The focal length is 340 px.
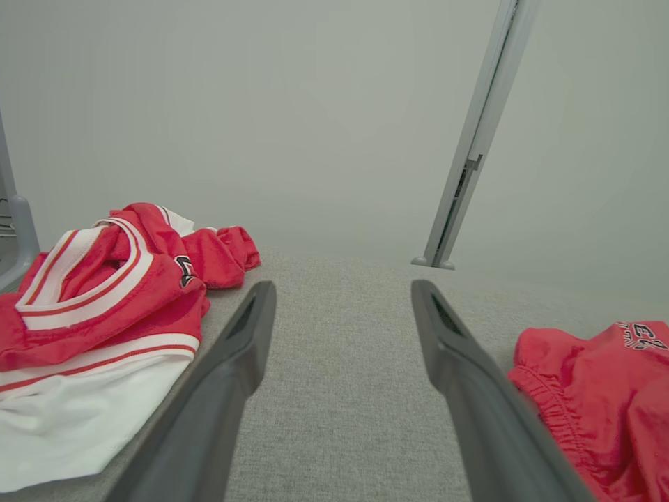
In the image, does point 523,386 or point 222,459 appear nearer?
point 222,459

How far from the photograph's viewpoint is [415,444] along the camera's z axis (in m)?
0.214

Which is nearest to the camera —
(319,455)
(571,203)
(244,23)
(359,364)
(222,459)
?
(222,459)

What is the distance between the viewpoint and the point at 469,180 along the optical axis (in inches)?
30.00

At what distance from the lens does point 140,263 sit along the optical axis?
0.280 meters

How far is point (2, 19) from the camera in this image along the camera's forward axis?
0.636 m

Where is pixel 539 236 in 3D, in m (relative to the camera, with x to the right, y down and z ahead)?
(0.502, -0.037, 0.810)

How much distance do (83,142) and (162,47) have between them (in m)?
0.264

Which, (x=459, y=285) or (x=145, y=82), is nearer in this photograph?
(x=459, y=285)

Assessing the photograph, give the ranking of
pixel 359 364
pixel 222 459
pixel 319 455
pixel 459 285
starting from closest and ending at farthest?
pixel 222 459 → pixel 319 455 → pixel 359 364 → pixel 459 285

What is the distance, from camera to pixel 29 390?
0.632 ft

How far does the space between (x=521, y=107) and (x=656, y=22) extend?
30.4 cm

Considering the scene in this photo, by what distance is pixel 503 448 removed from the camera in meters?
0.056

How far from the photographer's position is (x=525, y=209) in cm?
78.3

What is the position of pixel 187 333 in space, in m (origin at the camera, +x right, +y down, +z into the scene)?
(-0.106, 0.060, 0.248)

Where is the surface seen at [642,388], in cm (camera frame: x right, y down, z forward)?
(22.4, 10.0, 22.5)

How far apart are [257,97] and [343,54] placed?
0.620ft

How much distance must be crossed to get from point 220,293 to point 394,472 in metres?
0.219

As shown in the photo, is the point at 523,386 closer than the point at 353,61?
Yes

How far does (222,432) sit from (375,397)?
0.646ft

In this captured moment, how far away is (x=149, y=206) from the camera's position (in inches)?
14.48

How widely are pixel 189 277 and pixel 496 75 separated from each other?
708 mm

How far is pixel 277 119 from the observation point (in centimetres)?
71.5
